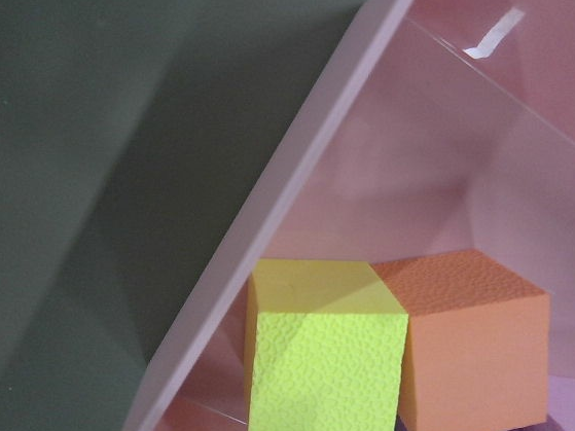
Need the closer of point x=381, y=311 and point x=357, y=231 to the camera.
Point x=381, y=311 is in front.
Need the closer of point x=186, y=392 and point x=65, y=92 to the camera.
Point x=65, y=92 is in front.
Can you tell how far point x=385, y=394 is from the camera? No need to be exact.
19 cm from the camera.
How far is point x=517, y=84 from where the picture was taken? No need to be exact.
Depth: 23 cm.
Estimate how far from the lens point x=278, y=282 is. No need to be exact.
Roughly 21 cm from the viewpoint.
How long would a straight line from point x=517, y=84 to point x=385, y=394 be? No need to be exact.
About 16 cm.
